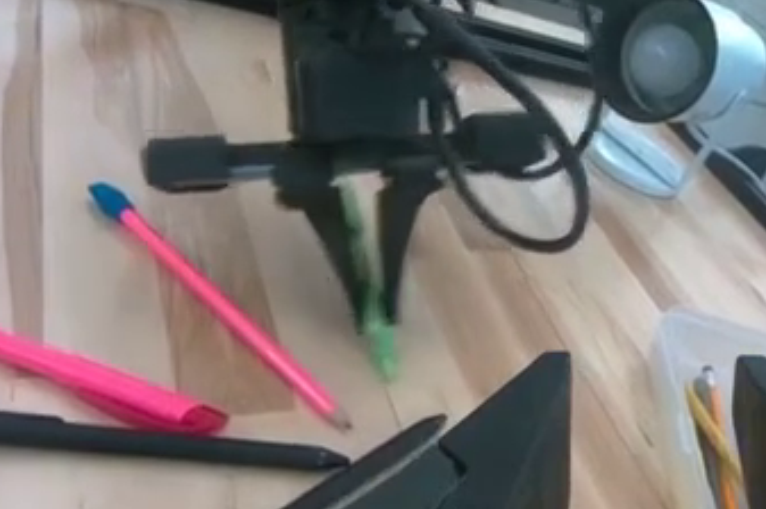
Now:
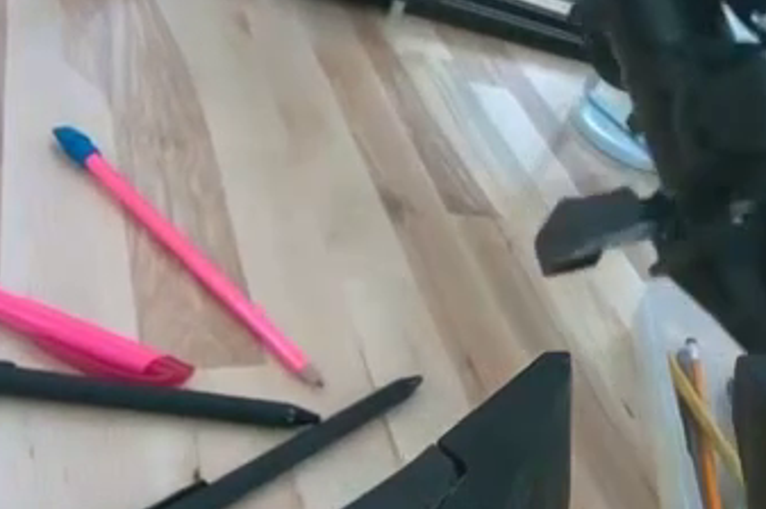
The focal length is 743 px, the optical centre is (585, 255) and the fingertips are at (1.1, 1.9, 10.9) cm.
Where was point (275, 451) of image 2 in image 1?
[309, 495]
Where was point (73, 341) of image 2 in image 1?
[115, 394]
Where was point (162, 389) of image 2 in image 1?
[199, 438]
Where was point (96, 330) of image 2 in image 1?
[135, 382]
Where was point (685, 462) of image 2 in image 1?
[705, 493]
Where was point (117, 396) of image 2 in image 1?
[157, 446]
